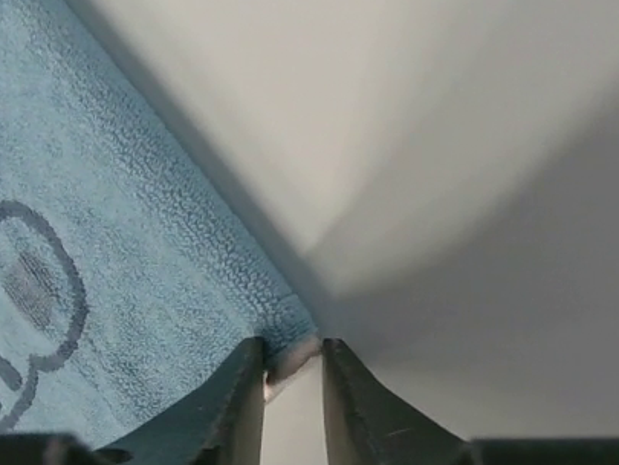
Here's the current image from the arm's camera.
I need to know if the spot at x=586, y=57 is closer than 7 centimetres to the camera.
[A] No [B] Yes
[A]
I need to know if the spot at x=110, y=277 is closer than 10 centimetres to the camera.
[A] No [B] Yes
[A]
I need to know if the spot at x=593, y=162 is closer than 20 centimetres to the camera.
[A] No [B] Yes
[B]
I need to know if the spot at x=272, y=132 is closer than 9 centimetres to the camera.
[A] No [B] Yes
[A]
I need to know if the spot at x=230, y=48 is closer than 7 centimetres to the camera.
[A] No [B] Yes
[A]
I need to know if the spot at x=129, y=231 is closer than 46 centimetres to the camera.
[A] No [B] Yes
[B]
